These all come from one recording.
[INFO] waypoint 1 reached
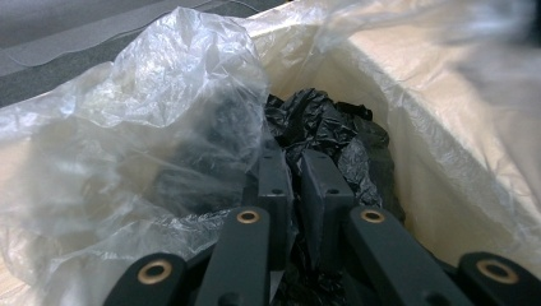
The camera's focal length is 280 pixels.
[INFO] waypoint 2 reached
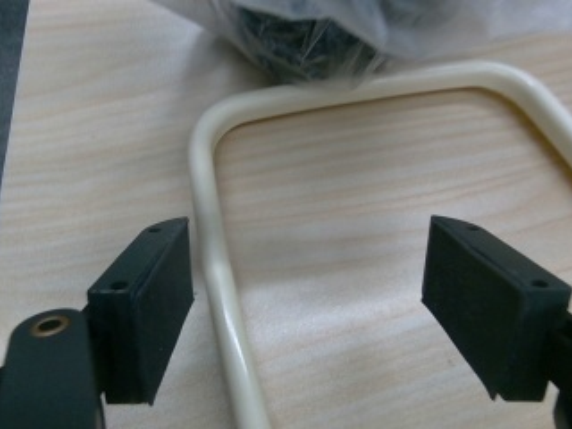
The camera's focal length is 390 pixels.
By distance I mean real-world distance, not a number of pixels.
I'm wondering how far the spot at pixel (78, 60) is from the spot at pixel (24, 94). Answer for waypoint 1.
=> 26 centimeters.
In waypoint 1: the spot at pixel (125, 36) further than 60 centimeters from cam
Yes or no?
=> Yes.
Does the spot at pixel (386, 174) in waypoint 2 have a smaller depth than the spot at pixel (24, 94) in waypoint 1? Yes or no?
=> Yes.
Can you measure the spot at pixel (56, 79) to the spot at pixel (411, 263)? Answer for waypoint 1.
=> 155 centimeters.
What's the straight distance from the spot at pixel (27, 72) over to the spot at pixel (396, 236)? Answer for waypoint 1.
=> 166 centimeters.
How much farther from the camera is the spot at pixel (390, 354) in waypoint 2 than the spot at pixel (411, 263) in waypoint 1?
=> 7 centimeters.
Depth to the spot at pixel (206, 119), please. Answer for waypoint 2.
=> 16 centimeters.
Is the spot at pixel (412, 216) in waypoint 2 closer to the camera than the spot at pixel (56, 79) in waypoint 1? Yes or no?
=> Yes.
